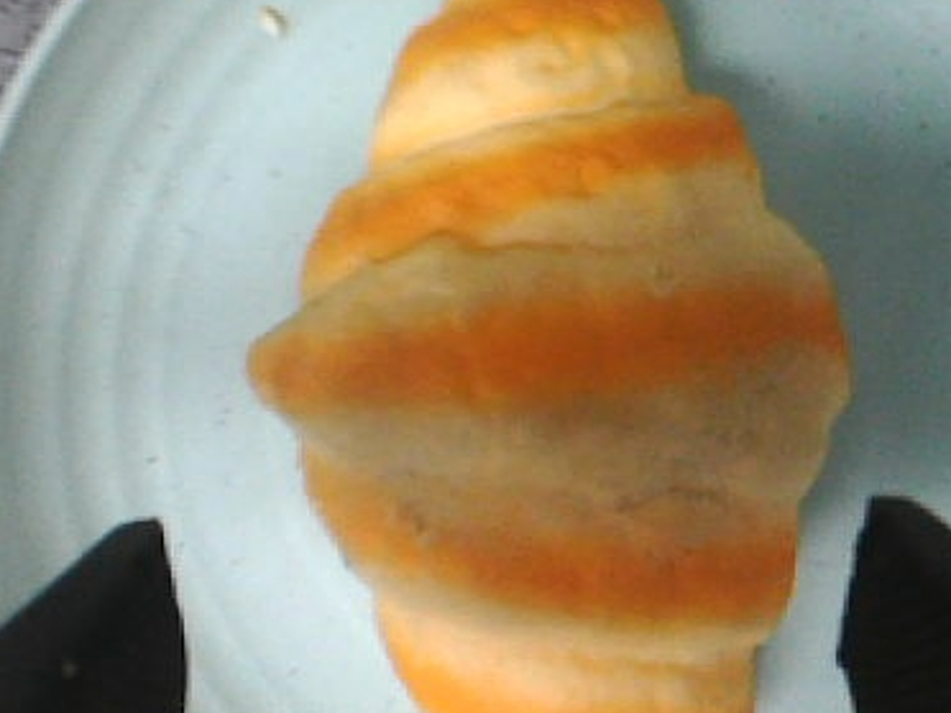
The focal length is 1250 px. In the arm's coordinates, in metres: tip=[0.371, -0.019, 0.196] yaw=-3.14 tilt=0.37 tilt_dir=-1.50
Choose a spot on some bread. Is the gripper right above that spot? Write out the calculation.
Bread: pixel (553, 374)
Going straight down, the gripper lands at: (533, 515)
Offset right in the image ≈ 0.003 m
Offset up in the image ≈ 0.018 m
Image right, in the arm's axes = (cos(yaw), sin(yaw)) = (cos(-3.14), sin(-3.14)) = (-1.000, -0.002)
Image up, in the arm's axes = (-sin(yaw), cos(yaw)) = (0.002, -1.000)
Move = offset right * image right + offset up * image up = 0.003 * (-1.000, -0.002) + 0.018 * (0.002, -1.000) = (-0.003, -0.018) m
Goal = tip + move = (0.371, -0.019) + (-0.003, -0.018) = (0.368, -0.037) m
Distance to move = sqrt((-0.003)^2 + (-0.018)^2) = 0.018 m
Lined up (within 0.02 m)? 0.018 < 0.02, so yes
